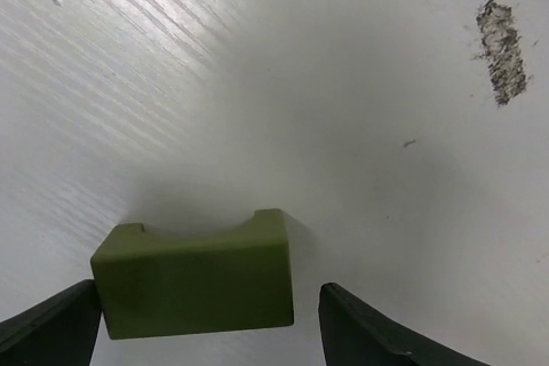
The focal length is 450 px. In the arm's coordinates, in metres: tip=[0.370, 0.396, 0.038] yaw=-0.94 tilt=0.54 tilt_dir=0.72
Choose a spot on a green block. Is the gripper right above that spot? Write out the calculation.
Green block: at (227, 281)
Where the gripper would land: (207, 291)
Error right in the picture ≈ 0.007 m
Error up in the picture ≈ 0.010 m
Picture right, in the arm's axes = (cos(yaw), sin(yaw)) = (cos(-0.94), sin(-0.94)) = (0.590, -0.808)
Picture up, in the arm's axes = (-sin(yaw), cos(yaw)) = (0.808, 0.590)
Move = error right · picture right + error up · picture up = 0.007 · (0.590, -0.808) + 0.010 · (0.808, 0.590) = (0.012, 0.000) m
Target = tip + move = (0.370, 0.396) + (0.012, 0.000) = (0.382, 0.396) m
Length of the move = √(0.012² + 0.000²) = 0.012 m
Lined up (within 0.02 m)? 0.012 < 0.02, so yes
